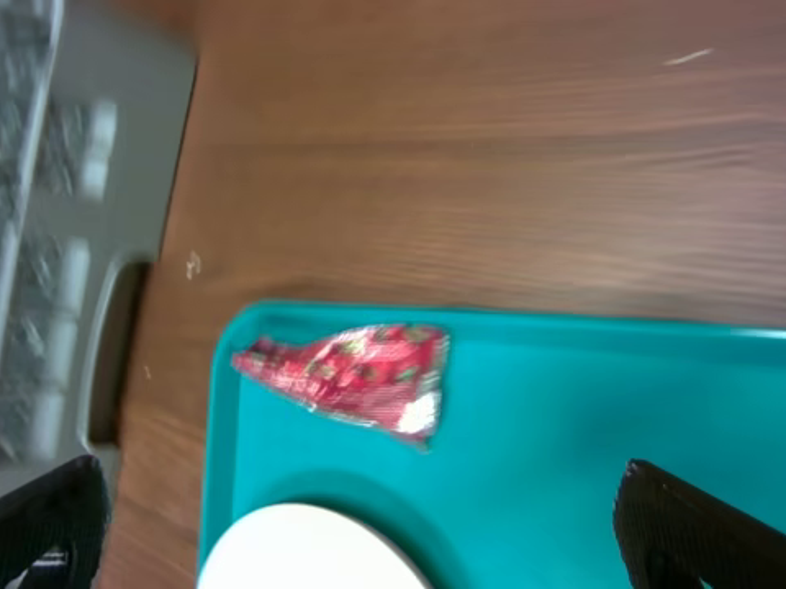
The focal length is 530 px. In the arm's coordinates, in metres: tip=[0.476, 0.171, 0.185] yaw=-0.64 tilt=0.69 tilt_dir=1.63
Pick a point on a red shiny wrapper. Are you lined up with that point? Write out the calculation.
Red shiny wrapper: pixel (361, 375)
Spot straight below the gripper: (540, 391)
Error right in the image ≈ -0.092 m
Error up in the image ≈ 0.005 m
Image right, in the arm's axes = (cos(yaw), sin(yaw)) = (cos(-0.64), sin(-0.64)) = (0.802, -0.597)
Image up, in the arm's axes = (-sin(yaw), cos(yaw)) = (0.597, 0.802)
Move = error right × image right + error up × image up = -0.092 × (0.802, -0.597) + 0.005 × (0.597, 0.802) = (-0.071, 0.059) m
New position = tip + move = (0.476, 0.171) + (-0.071, 0.059) = (0.405, 0.230) m
Distance to move = √((-0.071)² + 0.059²) = 0.092 m
Lined up (within 0.02 m)? 0.092 ≥ 0.02, so no
